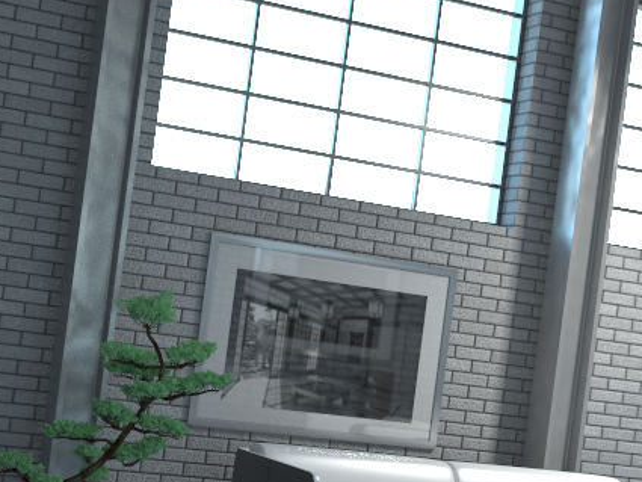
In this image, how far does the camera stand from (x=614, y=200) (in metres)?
8.33

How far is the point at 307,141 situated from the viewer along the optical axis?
7437mm

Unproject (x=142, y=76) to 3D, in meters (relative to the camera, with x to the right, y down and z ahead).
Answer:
(-0.86, -0.80, 6.50)

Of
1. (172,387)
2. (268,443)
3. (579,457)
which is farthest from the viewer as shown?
(579,457)

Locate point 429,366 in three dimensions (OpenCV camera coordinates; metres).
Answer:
(0.60, 0.70, 7.51)

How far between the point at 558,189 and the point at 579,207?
0.71 ft

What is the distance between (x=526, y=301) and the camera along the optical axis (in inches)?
308

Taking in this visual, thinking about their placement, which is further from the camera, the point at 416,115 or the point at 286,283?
the point at 416,115

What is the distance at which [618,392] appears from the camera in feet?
26.6

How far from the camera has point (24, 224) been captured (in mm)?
6529

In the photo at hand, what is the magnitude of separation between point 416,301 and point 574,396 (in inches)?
42.2

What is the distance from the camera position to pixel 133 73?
6569 millimetres

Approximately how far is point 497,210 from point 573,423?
4.23 feet

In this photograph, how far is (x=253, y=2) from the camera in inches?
288

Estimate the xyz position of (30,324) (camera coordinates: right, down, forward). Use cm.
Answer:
(-144, 41, 653)

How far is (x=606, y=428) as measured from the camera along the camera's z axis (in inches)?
317

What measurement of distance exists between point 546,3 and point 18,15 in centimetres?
307

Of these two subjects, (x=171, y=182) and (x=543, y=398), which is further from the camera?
(x=543, y=398)

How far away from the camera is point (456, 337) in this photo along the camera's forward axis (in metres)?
7.61

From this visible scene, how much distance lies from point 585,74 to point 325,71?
4.79 feet

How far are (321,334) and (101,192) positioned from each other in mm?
1491

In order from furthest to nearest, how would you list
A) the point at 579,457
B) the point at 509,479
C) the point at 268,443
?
the point at 579,457 → the point at 509,479 → the point at 268,443

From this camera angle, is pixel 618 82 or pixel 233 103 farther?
pixel 618 82
